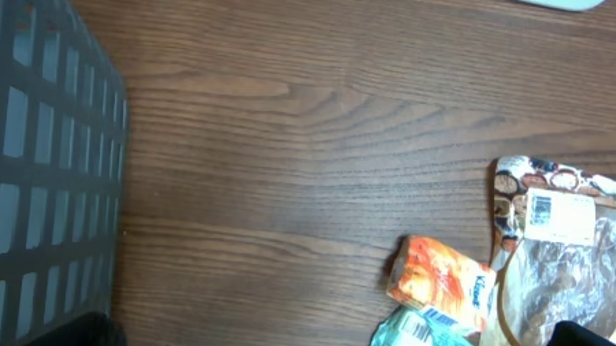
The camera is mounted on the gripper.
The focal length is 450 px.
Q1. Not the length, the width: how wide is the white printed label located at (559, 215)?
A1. roughly 2.0 in

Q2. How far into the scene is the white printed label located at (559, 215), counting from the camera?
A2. roughly 13.5 in

